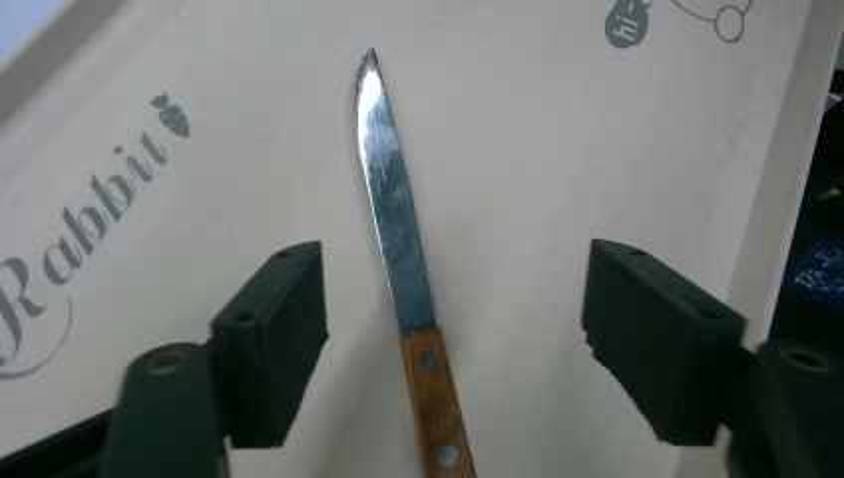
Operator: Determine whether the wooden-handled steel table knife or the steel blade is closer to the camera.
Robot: the wooden-handled steel table knife
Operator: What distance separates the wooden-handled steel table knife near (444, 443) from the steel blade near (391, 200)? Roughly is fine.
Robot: 8 cm
